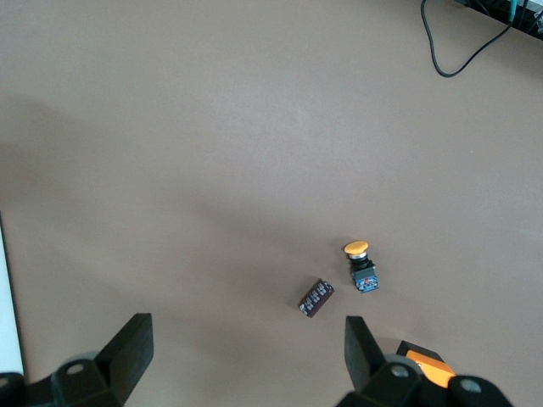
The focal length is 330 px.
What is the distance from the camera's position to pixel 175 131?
21.34 inches

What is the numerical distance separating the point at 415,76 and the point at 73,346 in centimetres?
75.5

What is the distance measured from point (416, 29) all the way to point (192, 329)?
0.627 meters

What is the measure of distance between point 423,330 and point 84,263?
0.609 meters

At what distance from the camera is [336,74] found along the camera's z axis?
0.526 m

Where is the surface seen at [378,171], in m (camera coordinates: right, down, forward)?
(0.174, -0.055, 0.543)

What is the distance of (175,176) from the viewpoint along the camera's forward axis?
1.808 feet

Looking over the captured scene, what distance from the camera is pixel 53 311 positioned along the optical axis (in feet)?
1.915

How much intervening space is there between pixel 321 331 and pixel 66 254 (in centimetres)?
46.8

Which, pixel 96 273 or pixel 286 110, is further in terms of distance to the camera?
pixel 96 273

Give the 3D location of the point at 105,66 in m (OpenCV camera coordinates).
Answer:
(-0.274, -0.226, 0.532)

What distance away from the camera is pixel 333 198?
0.550m

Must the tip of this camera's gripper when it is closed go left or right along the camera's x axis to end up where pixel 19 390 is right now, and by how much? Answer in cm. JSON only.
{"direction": "left", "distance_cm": 6.7}

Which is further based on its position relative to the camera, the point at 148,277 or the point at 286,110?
the point at 148,277

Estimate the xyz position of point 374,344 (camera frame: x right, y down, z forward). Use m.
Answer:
(0.038, 0.052, 0.122)

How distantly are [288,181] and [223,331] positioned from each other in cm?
29.1

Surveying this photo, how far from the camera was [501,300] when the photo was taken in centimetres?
56.5

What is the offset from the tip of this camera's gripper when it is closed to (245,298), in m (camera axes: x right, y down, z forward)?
(-0.038, 0.105, 0.410)

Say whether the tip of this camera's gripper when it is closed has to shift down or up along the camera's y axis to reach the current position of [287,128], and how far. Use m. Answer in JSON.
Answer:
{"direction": "up", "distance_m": 0.185}

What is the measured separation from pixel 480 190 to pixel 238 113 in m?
0.421

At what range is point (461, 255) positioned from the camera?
0.557 metres

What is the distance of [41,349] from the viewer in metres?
0.593

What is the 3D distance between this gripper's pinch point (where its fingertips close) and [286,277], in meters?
0.411

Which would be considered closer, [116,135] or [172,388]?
[116,135]

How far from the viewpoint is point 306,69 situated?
0.526m
